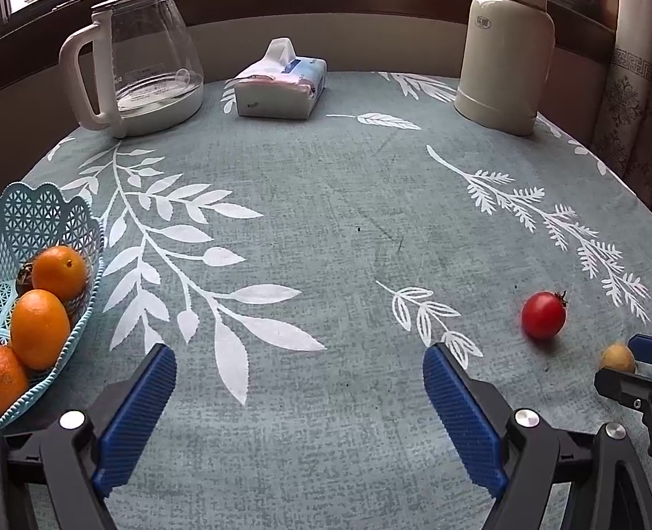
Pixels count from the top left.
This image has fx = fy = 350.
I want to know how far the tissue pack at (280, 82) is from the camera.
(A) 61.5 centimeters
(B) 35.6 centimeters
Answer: B
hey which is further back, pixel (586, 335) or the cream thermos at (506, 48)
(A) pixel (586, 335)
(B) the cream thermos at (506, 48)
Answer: B
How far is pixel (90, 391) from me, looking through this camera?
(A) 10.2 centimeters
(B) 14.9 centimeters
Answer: B
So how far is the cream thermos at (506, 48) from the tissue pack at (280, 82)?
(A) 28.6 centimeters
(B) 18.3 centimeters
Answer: A
